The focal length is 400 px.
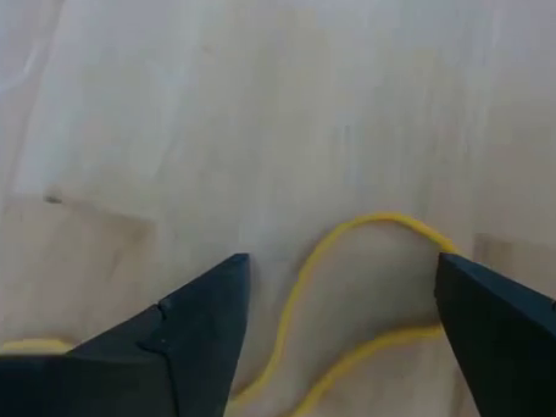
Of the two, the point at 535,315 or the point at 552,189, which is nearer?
the point at 535,315

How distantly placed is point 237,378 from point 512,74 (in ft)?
0.354

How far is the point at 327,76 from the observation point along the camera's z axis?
106 millimetres

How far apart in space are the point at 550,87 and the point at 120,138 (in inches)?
4.59

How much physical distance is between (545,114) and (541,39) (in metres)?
0.021

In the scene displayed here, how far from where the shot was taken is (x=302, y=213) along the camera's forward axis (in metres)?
0.103

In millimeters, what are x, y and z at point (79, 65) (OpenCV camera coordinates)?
(-54, -39, 113)

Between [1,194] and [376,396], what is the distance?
111 millimetres

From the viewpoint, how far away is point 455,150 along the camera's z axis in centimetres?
10.1

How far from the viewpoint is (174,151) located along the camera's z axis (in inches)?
4.25

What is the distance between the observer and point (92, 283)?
0.350 ft

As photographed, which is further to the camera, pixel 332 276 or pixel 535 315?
pixel 332 276

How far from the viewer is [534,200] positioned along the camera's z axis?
98 mm

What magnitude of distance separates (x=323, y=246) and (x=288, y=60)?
5.1 centimetres

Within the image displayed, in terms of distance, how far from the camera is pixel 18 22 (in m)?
0.116

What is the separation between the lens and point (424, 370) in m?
0.097

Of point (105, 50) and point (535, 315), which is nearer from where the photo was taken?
point (535, 315)

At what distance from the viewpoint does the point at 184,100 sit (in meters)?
0.109

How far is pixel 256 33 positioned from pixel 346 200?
5.2 cm

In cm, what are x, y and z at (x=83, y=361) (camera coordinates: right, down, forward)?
(-1.9, 1.5, 4.1)

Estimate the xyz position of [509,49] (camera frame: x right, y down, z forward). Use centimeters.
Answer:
(6.3, -4.3, 10.2)
